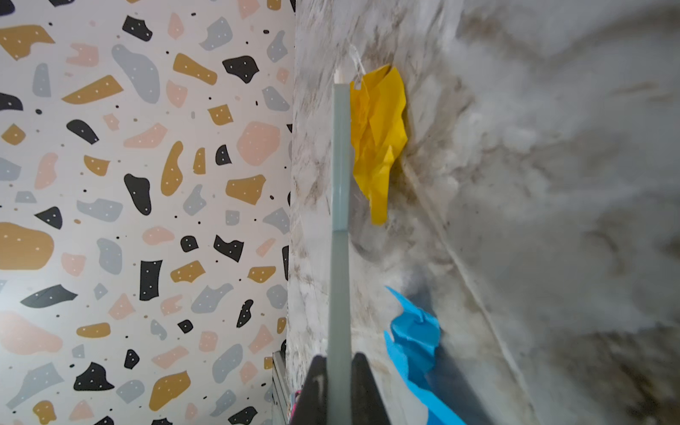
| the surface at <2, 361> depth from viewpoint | 0.34 m |
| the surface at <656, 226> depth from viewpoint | 0.07 m |
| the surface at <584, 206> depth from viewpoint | 0.08 m |
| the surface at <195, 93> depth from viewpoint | 0.36 m |
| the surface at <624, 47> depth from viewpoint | 0.07 m |
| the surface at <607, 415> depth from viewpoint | 0.08 m |
